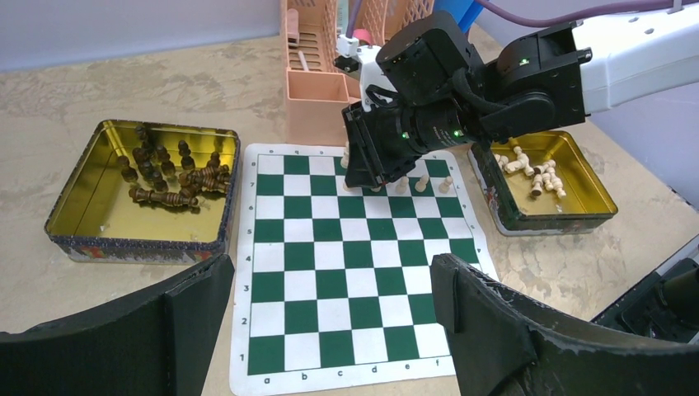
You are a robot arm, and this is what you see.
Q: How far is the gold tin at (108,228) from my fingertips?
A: approx. 38.6 cm
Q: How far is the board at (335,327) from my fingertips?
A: approx. 27.3 cm
